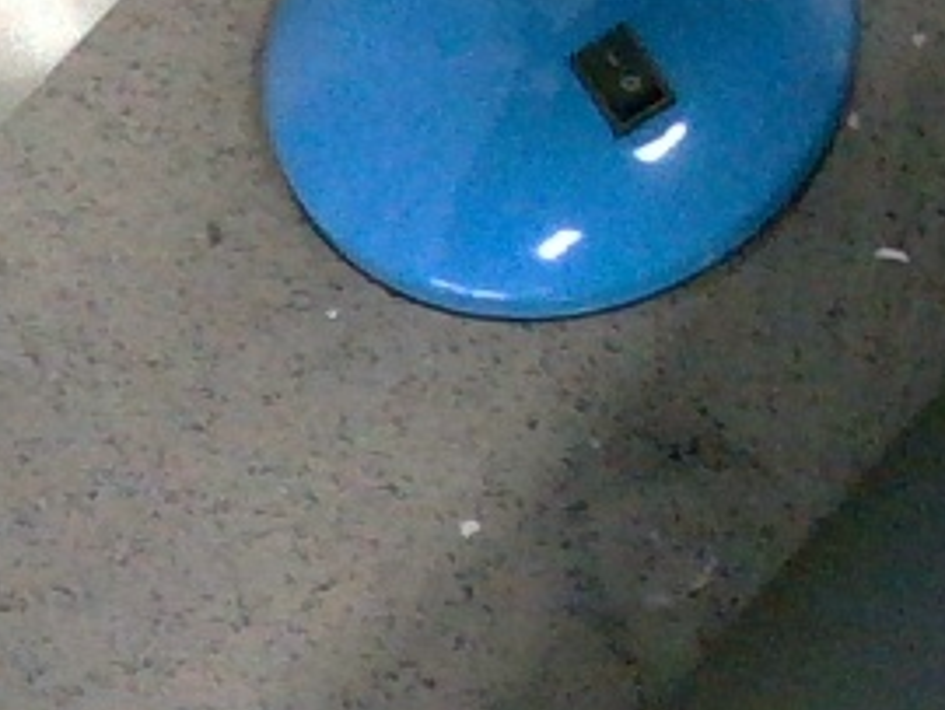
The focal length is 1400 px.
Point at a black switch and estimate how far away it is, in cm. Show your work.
Position in the image: (628, 85)
Edge pixels: (597, 38), (648, 118)
Span in the image = sqrt((648 - 597)^2 + (118 - 38)^2) = 95 px
Physical span ≈ 2.1 cm
Distance from the camera = focal length * physical span / span in the image = 1400 * 2.1 / 95 = 30.9 cm
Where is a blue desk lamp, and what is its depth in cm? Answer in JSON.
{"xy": [565, 50], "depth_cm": 31.4}
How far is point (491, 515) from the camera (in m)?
0.313
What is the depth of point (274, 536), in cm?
32.7
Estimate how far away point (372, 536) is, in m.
0.320
